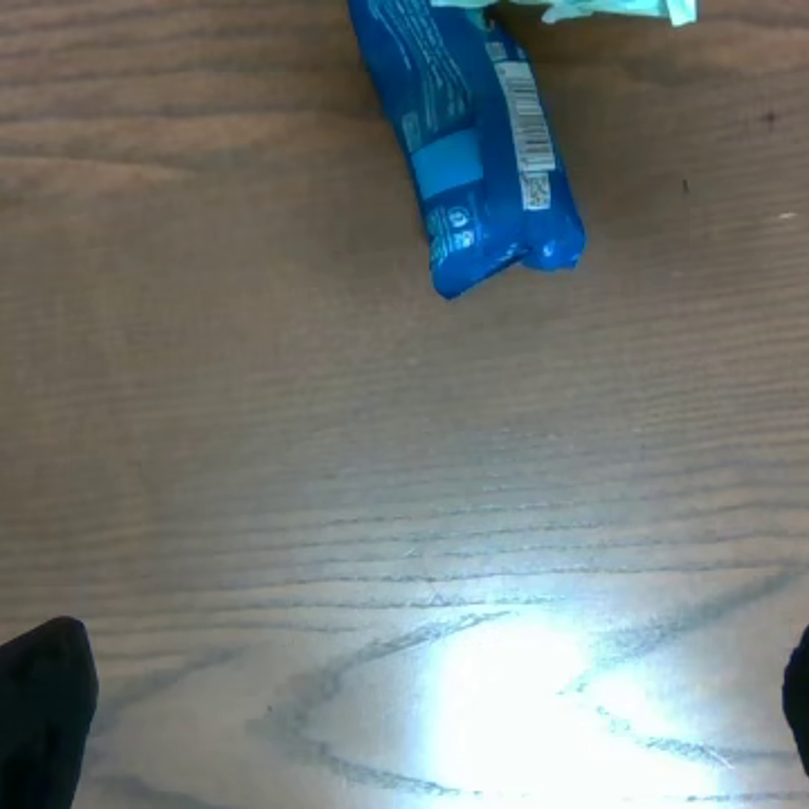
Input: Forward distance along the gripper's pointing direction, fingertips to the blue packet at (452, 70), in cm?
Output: Approx. 18.6 cm.
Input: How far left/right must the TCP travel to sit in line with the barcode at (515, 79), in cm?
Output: Something like 2.6 cm to the right.
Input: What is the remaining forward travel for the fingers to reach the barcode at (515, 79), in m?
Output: Estimated 0.184 m.
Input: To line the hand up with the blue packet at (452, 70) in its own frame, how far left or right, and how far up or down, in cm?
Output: Move 0.6 cm to the right and 6.6 cm up.
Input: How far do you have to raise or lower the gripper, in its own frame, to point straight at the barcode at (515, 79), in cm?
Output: The gripper's vertical error to the barcode at (515, 79), expressed in its own frame, is 6.3 cm up.
